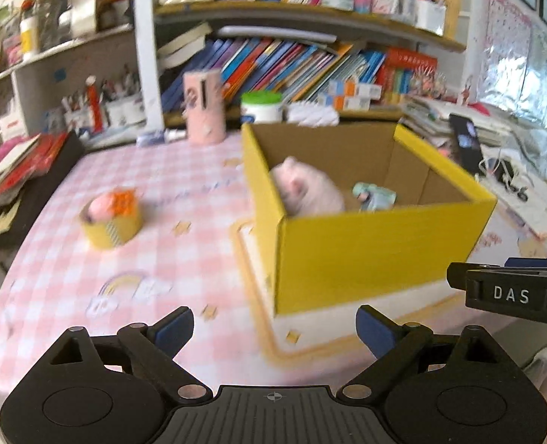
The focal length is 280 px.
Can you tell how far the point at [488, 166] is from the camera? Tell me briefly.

It's about 54.9cm away.

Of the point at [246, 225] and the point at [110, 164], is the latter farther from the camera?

Yes

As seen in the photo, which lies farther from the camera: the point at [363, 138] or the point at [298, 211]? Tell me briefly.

The point at [363, 138], by depth.

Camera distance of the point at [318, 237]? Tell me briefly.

I'd estimate 20.6cm.

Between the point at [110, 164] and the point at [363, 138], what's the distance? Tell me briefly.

I'd say 52.1cm.

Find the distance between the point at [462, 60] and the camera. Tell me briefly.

Close to 68.1cm.

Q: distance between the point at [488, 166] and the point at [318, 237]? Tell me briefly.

~63.2cm

